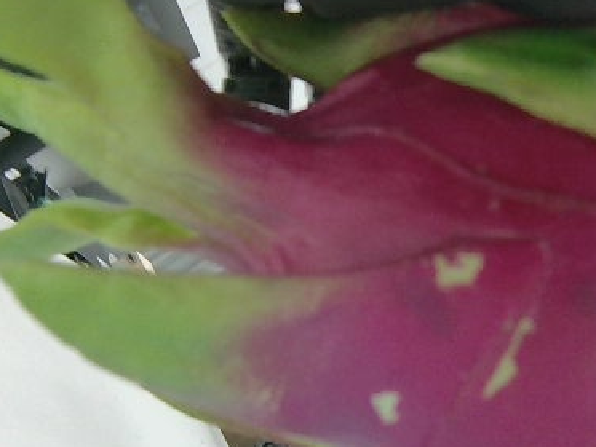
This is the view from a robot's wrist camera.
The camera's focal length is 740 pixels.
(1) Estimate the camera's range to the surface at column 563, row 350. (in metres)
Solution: Close to 0.096 metres.
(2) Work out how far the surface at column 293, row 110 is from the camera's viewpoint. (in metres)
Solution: Roughly 0.122 metres from the viewpoint.
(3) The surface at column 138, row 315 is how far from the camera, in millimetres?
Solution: I'd say 118 millimetres.
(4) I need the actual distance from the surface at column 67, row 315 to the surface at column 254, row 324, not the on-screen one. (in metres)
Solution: It's about 0.032 metres.
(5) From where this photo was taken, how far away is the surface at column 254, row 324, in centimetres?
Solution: Its depth is about 11.1 centimetres.
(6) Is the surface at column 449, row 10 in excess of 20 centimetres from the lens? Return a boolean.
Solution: False
